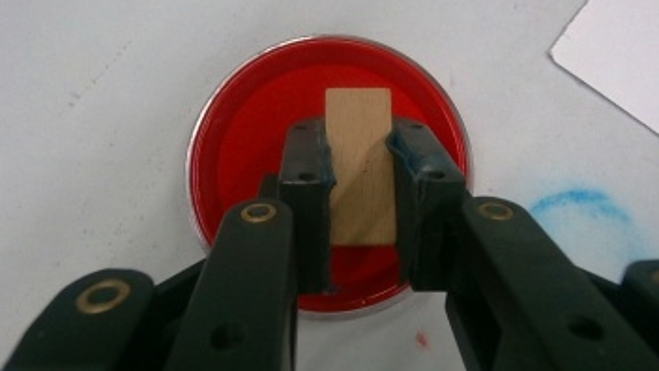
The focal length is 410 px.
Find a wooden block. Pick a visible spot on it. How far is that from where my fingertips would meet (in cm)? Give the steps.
Where the fingertips would meet: pixel (351, 160), depth ≈ 10.8 cm
Wooden block: pixel (356, 107), depth ≈ 10.1 cm
Ahead = object depth - fingertip depth = 10.1 - 10.8 = -0.7 cm
Right of the fingertips ≈ 0.1 cm
Down from the fingertips ≈ -1.3 cm
Total distance = √(ahead² + right² + down²) = √((-0.7)² + 0.1² + (-1.3)²) = 1.5 cm
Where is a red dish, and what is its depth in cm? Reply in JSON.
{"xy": [270, 94], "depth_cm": 11.7}
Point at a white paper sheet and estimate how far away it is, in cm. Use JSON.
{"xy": [643, 44], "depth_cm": 12.9}
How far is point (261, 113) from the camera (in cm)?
11.6
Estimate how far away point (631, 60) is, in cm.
12.8
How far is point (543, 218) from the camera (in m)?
0.123
